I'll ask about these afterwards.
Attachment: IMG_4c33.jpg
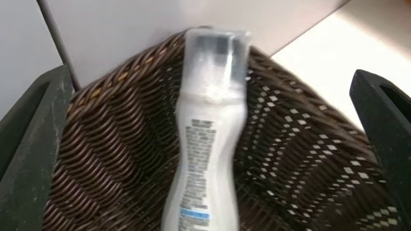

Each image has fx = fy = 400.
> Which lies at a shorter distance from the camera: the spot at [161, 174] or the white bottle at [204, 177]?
The white bottle at [204, 177].
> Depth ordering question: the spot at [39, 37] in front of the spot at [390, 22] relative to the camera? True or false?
True.
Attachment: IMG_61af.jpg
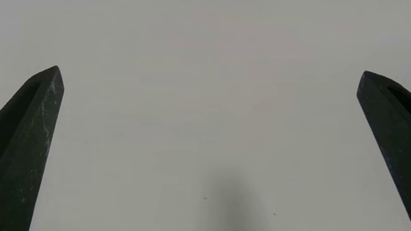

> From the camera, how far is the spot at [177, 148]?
21.8 centimeters.
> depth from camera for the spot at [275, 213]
19.1 centimeters.
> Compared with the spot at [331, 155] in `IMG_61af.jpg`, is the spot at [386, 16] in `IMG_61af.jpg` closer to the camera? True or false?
False.
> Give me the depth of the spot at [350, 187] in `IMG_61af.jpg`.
19.8 centimeters.
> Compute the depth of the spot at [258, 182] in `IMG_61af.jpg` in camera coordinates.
20.2 centimeters.
